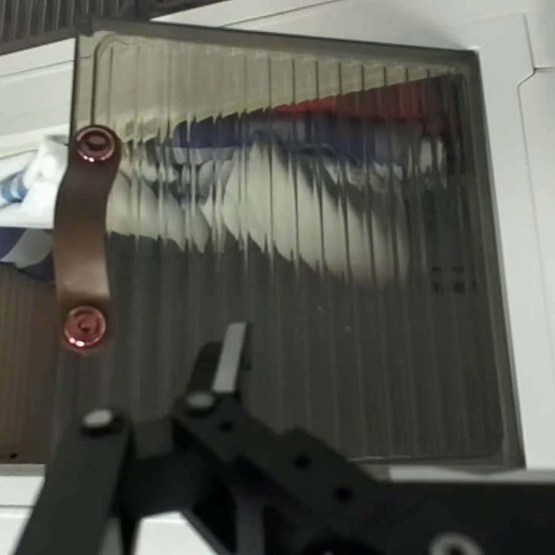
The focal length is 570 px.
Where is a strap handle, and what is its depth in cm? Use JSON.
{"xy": [82, 246], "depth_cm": 22.6}
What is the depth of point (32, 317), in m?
0.554
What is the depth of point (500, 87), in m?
0.298
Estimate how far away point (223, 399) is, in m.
0.117
